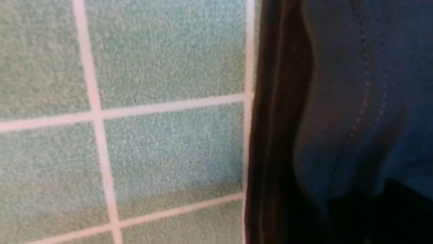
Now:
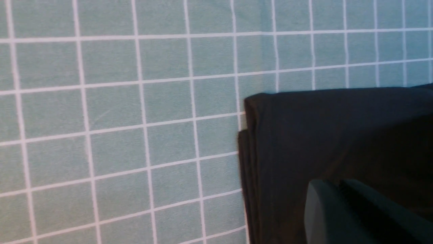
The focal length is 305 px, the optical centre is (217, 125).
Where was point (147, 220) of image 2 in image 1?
out of view
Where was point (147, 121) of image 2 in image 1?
[104, 103]
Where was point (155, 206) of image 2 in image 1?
out of view
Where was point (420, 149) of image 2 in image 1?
out of view
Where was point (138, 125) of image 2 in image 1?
[74, 116]
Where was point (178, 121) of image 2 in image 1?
[200, 103]
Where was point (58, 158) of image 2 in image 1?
out of view
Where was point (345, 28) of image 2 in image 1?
out of view
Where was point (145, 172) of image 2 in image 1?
[102, 239]
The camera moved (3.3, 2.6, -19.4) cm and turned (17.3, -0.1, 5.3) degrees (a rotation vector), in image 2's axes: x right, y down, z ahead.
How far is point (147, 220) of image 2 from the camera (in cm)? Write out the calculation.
Match in image 1: out of view, so can't triangulate
Estimated depth ≈ 28.1 cm
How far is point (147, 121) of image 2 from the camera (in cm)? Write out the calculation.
Match in image 1: (104, 103)
Lens distortion: small
Without the rotation = (104, 103) rotated by (-17.3, 0.1, -5.3) degrees = (104, 207)
Disparity in y = 207 - 121 = 86 px
Pixels from centre = 207 - 125 = 82 px
Depth = (focal length * move down - pixels from centre * move ahead) / disparity = (305 * 2.6 - 82 * (-19.4)) / 86 = (793 - (-1590.8)) / 86 = 2383.8 / 86 = 27.7 cm
